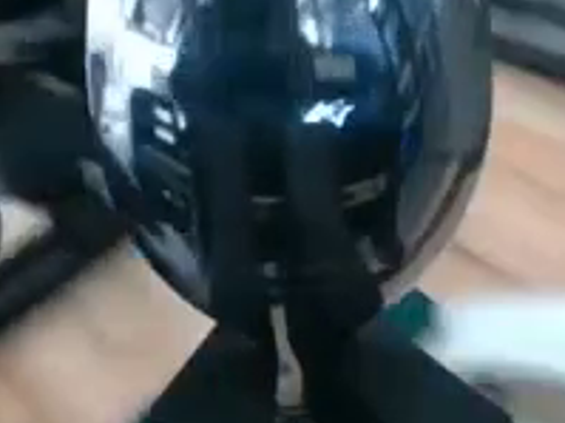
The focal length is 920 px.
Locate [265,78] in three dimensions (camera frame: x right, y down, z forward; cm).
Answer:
(-0.2, -1.3, 9.2)

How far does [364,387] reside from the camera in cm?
8.3

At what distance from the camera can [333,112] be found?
9.4cm

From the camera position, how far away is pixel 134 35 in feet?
0.32

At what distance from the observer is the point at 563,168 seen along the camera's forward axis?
2.300 ft

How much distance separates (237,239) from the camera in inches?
3.72

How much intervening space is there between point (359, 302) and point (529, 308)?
0.54 metres

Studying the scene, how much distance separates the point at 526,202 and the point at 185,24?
621 mm

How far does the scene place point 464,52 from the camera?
0.335 ft

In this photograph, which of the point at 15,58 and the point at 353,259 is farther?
the point at 15,58

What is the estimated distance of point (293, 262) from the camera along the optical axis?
0.10m

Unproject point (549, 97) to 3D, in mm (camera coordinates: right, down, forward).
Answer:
(213, -92, 763)

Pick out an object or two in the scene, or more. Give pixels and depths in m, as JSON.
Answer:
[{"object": "shiny spoon bowl", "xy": [279, 38], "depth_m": 0.092}]

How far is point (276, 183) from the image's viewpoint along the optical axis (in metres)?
0.09

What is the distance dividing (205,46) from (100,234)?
0.71 meters

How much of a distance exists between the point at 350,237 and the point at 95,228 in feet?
2.33
